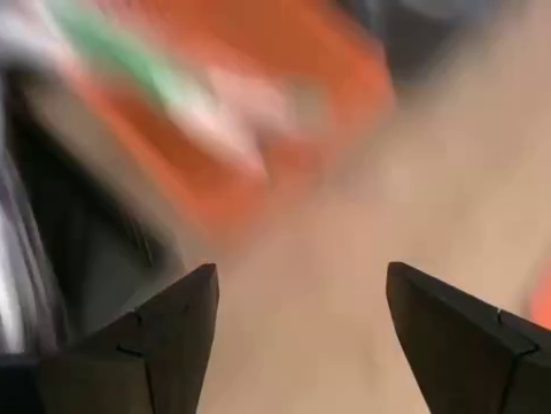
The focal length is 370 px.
Point (540, 22) is how far from the camera? Roughly is fine.
28 centimetres
Tell me how far into the scene point (78, 223) sits, measured from the camera. Roughly is fine.
18 centimetres
Which of point (234, 143) and point (2, 120) is at the front, depth-wise?
Point (2, 120)
How far is point (47, 28) from where the picture was taken? Roughly is fine.
16 centimetres
Now find how far the orange bin near (144, 69) is from point (78, 223). Roughly is fine.
8 centimetres
please estimate depth for the orange bin near (144, 69)
Roughly is fine.
16 centimetres
Give the 3D distance separating point (540, 22) and point (426, 259). Roughly is fine.
21 centimetres
Work out how far point (426, 259) is from the camera's viewpoint. Roughly is fine.
21 centimetres
